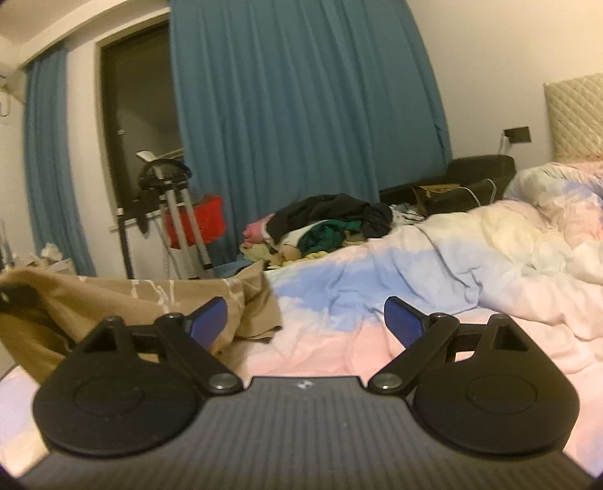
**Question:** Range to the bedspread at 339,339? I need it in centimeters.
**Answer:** Maybe 36.9 centimeters.

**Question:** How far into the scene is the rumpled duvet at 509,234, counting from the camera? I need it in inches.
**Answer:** That's 18.9 inches.

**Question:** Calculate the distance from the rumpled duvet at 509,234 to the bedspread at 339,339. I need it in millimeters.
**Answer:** It comes to 423 millimeters.

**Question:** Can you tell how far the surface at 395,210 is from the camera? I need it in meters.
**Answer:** Somewhere near 1.581 meters.

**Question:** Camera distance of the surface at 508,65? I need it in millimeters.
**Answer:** Approximately 1035 millimeters.

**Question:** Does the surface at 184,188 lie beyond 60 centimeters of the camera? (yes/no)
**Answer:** Yes.

